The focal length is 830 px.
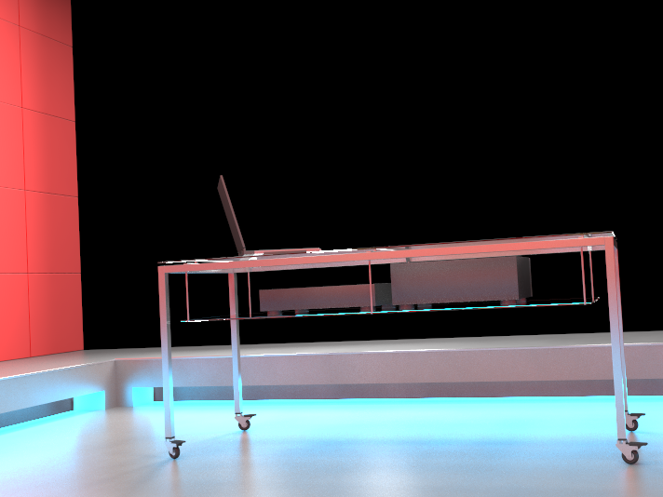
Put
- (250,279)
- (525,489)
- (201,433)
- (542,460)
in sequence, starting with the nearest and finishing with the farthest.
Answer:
(525,489) → (542,460) → (201,433) → (250,279)

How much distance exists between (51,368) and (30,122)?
1773 millimetres

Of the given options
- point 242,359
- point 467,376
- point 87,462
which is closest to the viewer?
point 87,462

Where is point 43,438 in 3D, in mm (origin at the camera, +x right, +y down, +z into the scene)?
(-1203, 798, 3535)

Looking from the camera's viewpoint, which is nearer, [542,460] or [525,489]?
[525,489]

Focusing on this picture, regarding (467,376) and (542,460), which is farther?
(467,376)

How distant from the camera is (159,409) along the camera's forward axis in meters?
4.25

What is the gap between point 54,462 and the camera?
3001mm

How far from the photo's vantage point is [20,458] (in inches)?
123

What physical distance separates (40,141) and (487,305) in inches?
139

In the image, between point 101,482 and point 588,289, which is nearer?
point 101,482

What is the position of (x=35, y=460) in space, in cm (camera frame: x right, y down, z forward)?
(-107, 77, 306)

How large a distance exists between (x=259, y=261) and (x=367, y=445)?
30.0 inches

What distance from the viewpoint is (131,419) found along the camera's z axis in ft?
13.0

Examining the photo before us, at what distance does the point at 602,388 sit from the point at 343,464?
1.66 meters

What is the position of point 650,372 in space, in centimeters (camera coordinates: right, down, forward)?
(138, 54, 350)

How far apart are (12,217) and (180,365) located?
1.49 metres

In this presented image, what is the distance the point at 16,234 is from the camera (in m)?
4.98

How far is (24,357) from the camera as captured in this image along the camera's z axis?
16.3 ft

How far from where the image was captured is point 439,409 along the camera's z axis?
365 centimetres

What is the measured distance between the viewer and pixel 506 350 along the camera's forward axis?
3726 mm

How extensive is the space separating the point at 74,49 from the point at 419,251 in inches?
149

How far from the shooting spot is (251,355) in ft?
13.7
